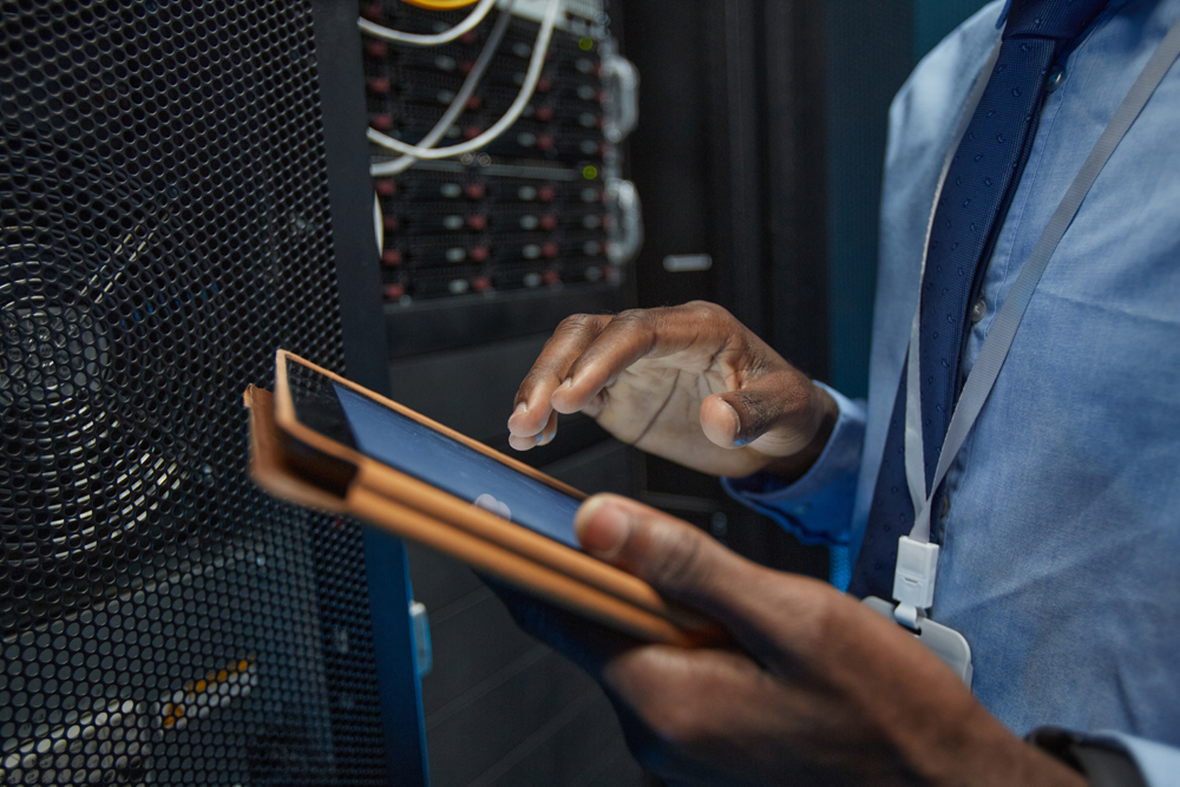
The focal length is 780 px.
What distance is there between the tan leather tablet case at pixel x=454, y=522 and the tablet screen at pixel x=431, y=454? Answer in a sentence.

That's roughly 93 mm.

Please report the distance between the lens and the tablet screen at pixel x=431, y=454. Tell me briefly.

Approximately 384 mm.

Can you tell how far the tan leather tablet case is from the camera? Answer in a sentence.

The tan leather tablet case sits about 297 mm away.

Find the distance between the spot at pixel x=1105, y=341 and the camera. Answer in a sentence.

It's roughly 553 mm from the lens.

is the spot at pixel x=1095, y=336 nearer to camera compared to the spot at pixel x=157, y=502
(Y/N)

N

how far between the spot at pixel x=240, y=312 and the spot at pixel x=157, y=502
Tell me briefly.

About 131 mm, straight-line.

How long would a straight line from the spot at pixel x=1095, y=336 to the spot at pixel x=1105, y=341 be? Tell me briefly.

Estimated: 7 mm.

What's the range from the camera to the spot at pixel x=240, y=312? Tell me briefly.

Depth: 515 mm.

